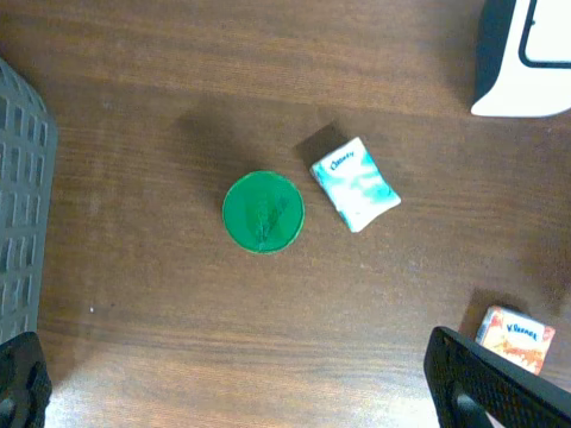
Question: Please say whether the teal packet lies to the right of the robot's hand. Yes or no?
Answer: yes

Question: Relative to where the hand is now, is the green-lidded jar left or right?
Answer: The green-lidded jar? right.

